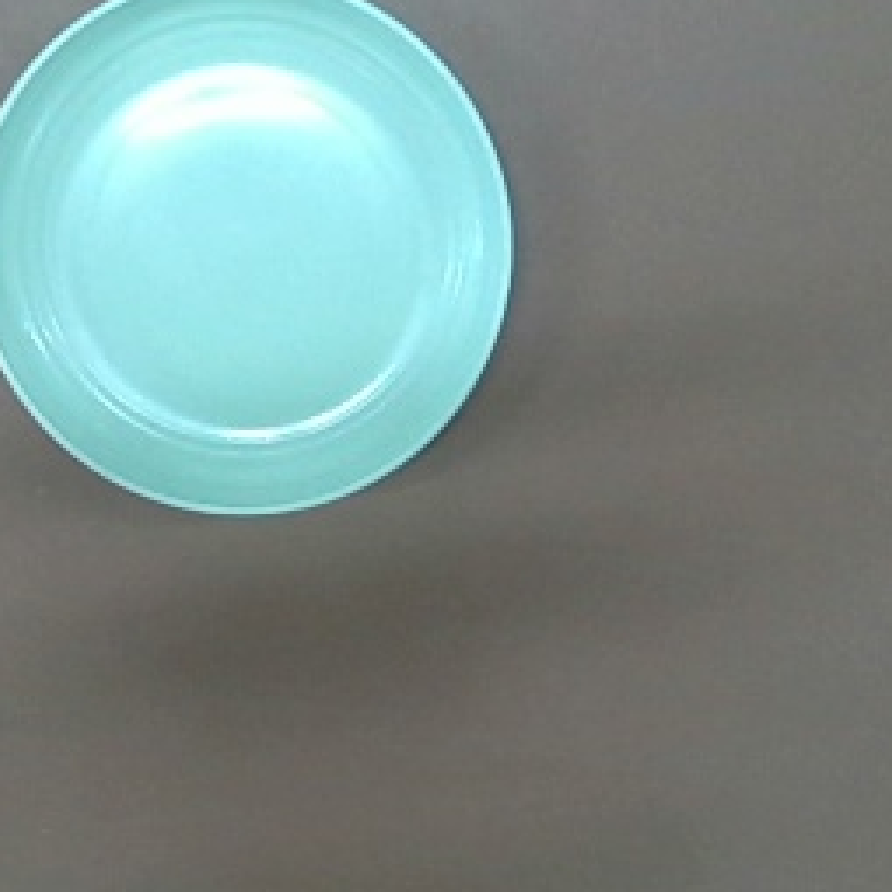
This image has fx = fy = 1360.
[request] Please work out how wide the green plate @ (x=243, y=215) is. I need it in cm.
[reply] 19.6
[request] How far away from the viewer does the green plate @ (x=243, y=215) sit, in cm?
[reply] 50.4
